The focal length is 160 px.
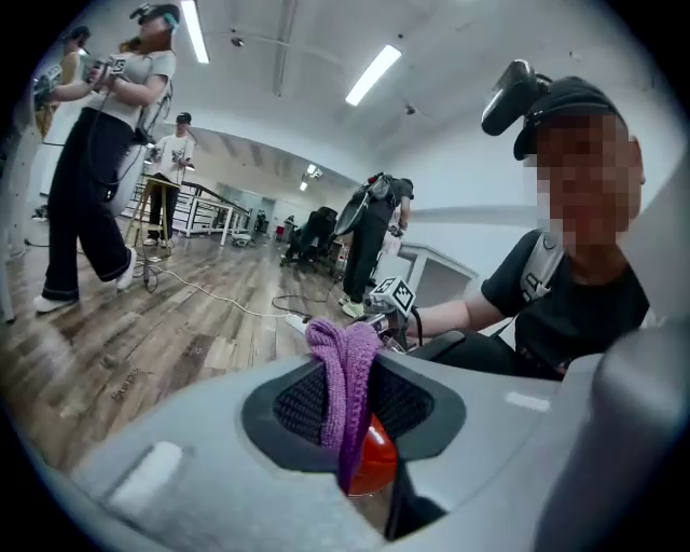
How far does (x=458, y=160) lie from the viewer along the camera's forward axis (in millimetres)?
1694

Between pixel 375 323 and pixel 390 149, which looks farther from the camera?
pixel 390 149

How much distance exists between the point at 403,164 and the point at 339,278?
251.6 centimetres

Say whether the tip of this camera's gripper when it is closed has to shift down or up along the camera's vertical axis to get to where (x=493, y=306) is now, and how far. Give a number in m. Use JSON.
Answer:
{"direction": "down", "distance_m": 0.032}

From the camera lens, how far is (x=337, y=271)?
293.9 centimetres

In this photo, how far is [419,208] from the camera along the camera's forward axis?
7.258 feet

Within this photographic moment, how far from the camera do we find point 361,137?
10.076 ft

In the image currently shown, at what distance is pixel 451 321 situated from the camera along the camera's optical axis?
14.32 inches

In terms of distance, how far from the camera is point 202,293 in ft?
2.881

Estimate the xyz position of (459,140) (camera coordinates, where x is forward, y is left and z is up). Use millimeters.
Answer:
(1682, -1604, 1892)

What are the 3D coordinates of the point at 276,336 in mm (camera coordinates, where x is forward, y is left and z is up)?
(797, 378, -343)

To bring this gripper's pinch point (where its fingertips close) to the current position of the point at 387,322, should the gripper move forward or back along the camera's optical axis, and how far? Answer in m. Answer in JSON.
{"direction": "forward", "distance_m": 0.198}

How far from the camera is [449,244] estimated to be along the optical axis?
179.1cm

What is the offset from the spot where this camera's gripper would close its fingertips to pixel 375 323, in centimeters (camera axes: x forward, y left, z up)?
(18.9, -4.5, -4.4)

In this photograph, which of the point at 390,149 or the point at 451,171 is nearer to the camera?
the point at 451,171

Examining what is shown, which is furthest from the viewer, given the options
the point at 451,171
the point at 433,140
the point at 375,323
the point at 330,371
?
the point at 433,140

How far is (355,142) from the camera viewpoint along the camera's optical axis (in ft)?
10.081

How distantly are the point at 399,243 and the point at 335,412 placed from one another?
4.257ft

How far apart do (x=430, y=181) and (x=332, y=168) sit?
78.39 inches

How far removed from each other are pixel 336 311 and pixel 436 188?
212.1cm

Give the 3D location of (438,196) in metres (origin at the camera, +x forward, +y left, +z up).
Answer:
(1.951, -1.233, 1.036)

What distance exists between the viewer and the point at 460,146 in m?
1.666

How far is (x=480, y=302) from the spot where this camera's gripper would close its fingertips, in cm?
41.5

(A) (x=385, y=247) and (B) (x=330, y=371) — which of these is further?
(A) (x=385, y=247)

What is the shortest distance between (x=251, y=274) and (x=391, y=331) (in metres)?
1.739

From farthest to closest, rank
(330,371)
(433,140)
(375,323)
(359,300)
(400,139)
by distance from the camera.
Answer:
(400,139) > (433,140) > (359,300) > (375,323) > (330,371)

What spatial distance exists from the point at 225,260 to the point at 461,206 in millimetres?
2938
